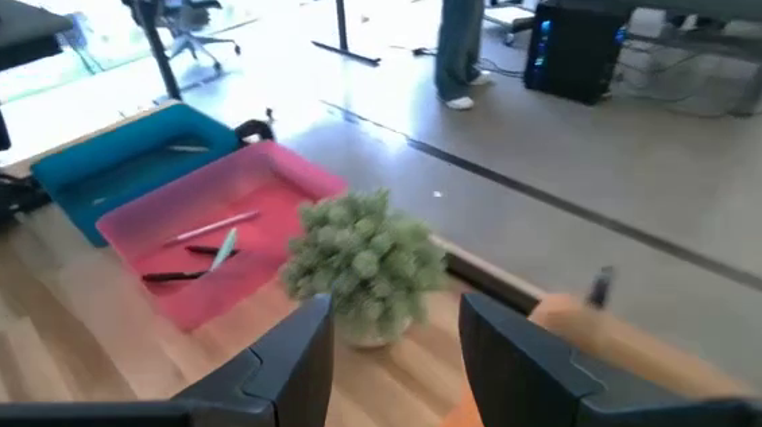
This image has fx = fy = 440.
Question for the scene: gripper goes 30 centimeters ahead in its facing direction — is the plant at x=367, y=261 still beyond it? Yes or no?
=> no
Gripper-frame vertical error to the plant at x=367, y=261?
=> 8.7 centimeters down
